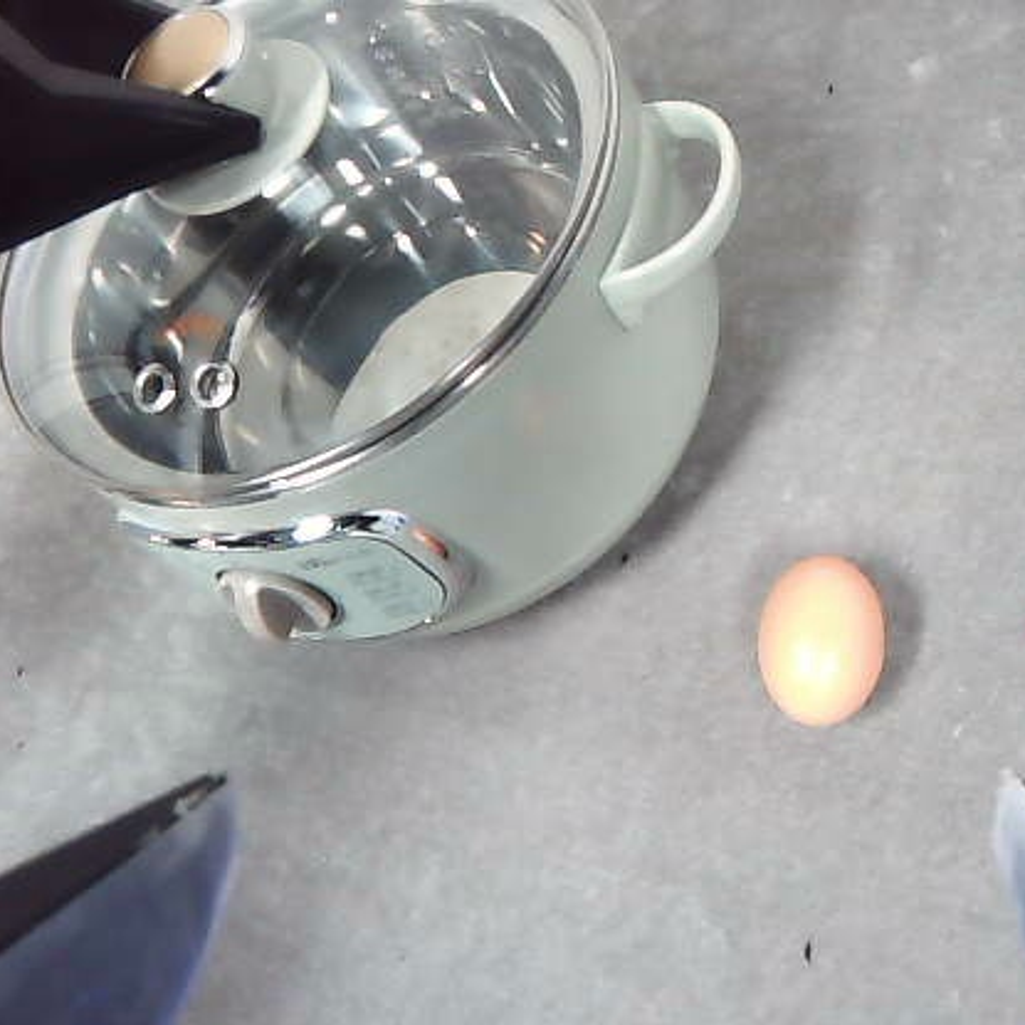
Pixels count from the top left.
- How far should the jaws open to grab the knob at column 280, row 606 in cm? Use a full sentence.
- The width of the knob at column 280, row 606 is 3.3 cm.
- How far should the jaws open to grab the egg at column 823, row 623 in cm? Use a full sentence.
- The width of the egg at column 823, row 623 is 4.3 cm.
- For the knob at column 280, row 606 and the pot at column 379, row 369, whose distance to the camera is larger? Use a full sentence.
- Of the knob at column 280, row 606 and the pot at column 379, row 369, the more distant from the viewpoint is the pot.
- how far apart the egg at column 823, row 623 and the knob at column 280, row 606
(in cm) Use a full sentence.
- In the real scene, the egg at column 823, row 623 and the knob at column 280, row 606 are separated by 18.1 cm, point to point.
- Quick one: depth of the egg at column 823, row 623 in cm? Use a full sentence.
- Measured from the camera, the egg at column 823, row 623 is 36.7 cm away.
